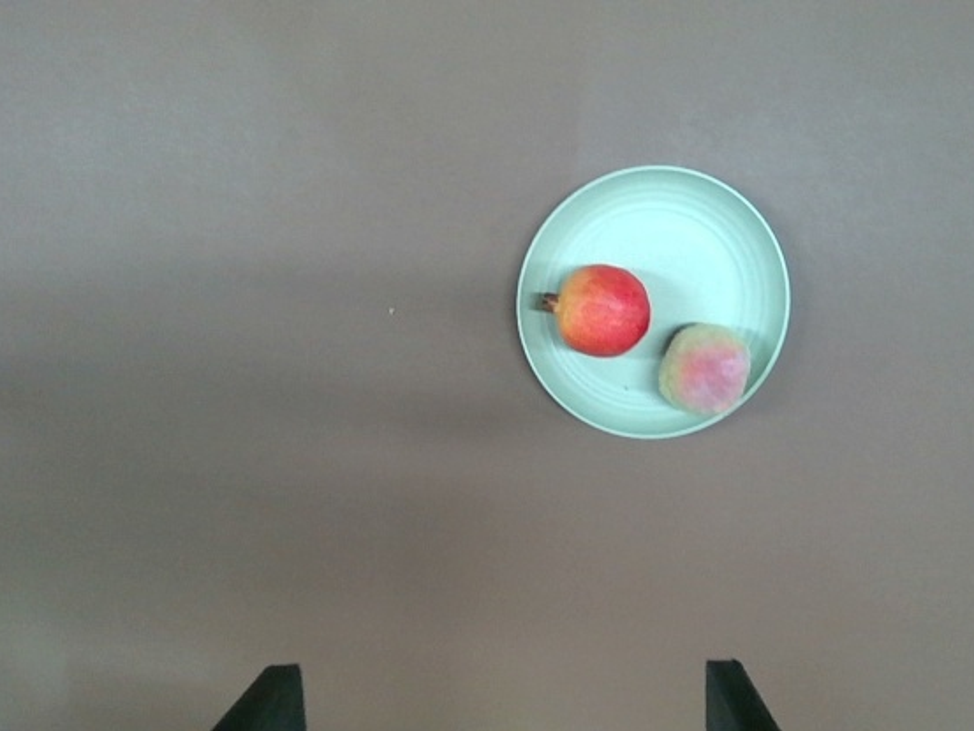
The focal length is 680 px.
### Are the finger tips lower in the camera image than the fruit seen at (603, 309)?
Yes.

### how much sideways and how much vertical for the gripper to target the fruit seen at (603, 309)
Right: 0.055 m, up: 0.106 m.

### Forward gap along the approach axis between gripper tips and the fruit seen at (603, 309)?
0.373 m.

